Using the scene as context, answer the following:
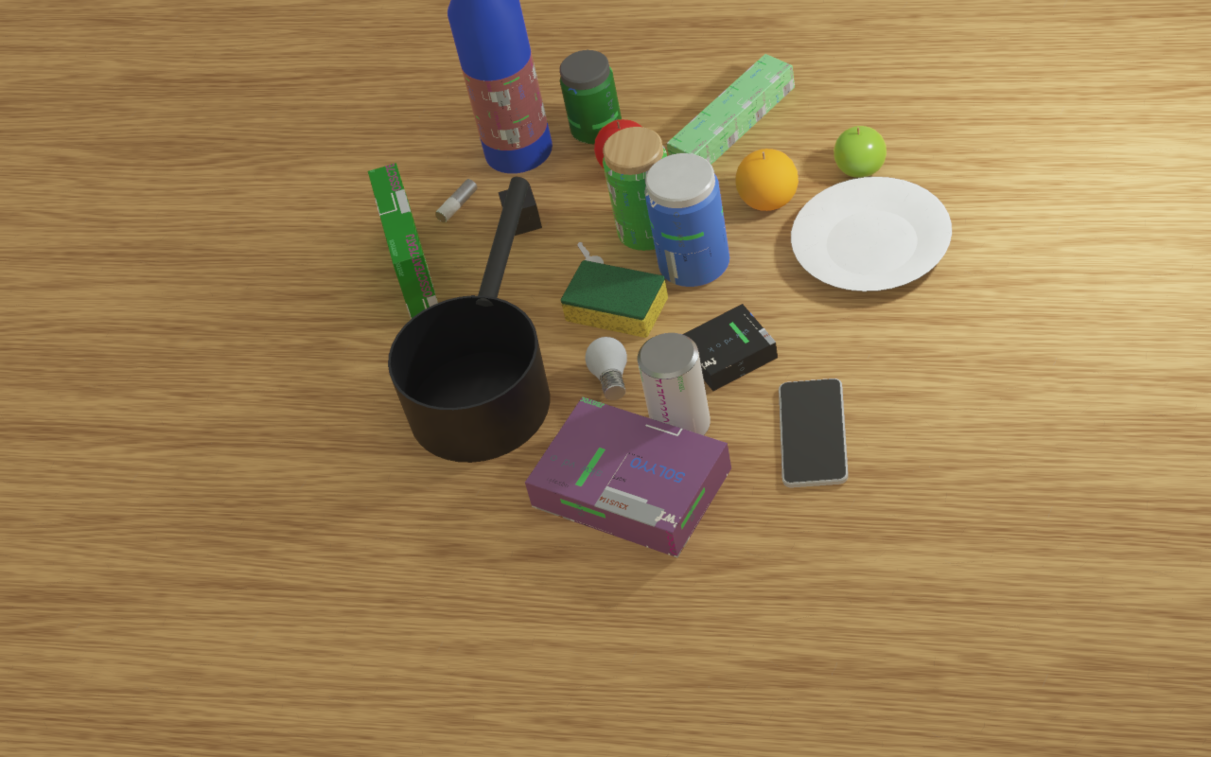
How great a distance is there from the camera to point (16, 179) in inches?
108.53

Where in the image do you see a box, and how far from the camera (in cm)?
(735,110), 257.3 cm

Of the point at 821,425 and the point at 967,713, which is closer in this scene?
the point at 967,713

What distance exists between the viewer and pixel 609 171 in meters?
2.41

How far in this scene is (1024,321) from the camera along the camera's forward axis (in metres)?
2.33

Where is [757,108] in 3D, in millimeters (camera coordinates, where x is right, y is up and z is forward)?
(191, 339, 2595)

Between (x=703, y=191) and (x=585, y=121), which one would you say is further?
(x=585, y=121)

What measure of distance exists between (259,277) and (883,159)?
780 mm

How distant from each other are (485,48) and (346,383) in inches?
17.03

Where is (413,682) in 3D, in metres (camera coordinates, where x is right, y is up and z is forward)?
(-0.198, -0.314, 2.129)

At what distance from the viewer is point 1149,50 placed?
2587 mm

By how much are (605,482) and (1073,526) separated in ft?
1.61

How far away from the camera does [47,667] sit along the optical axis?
221.4 centimetres

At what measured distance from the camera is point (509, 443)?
230.3 cm

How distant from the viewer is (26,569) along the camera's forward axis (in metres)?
2.31

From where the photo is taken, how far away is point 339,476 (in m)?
2.33

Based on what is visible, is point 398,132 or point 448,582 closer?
point 448,582

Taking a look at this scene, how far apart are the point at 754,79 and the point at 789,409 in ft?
1.72
